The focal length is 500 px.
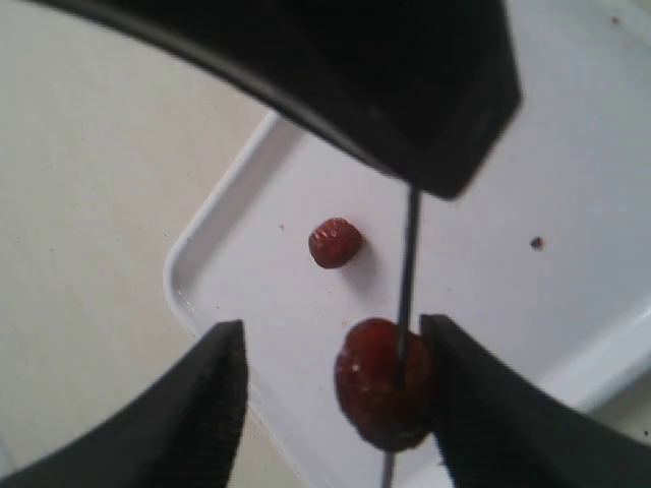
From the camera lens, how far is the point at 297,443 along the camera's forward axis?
274mm

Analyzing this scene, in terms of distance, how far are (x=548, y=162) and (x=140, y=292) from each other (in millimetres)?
245

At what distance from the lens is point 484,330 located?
22.7cm

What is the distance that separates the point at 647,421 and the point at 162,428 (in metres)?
0.206

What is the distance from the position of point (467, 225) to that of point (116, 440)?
183 millimetres

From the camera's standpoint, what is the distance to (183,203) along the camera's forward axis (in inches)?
11.62

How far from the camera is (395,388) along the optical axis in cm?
10.1

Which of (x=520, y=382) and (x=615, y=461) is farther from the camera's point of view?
(x=520, y=382)

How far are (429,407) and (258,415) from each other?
20.0 centimetres

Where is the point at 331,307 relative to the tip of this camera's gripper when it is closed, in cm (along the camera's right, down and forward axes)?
(0.2, 1.3, 14.0)

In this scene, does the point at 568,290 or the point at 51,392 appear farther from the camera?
the point at 51,392

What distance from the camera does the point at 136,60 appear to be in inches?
11.76

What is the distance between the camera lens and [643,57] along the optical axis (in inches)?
7.50

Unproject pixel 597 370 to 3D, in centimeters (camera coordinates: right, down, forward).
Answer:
(11.2, 6.1, 20.7)

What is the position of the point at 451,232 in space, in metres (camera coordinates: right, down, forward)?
(0.058, 0.005, 0.229)

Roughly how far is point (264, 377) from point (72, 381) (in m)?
0.161

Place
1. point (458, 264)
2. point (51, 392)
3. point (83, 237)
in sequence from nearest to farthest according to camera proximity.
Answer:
point (458, 264) < point (83, 237) < point (51, 392)

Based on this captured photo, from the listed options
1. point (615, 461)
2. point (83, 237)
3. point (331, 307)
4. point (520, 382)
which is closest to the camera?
point (615, 461)

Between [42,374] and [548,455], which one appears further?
[42,374]

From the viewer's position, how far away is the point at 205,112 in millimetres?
281

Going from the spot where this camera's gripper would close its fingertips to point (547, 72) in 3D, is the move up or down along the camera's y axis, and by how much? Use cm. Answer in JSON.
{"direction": "up", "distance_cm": 9.2}

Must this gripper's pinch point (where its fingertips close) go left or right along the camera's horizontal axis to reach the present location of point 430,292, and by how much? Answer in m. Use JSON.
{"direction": "right", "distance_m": 0.049}

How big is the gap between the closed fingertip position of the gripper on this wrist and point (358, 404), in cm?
2.0

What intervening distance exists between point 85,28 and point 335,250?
0.217 metres

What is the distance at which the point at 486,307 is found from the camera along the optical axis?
8.89 inches

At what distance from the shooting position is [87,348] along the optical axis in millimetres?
343

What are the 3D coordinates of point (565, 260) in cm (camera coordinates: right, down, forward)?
(10.1, 1.7, 21.0)
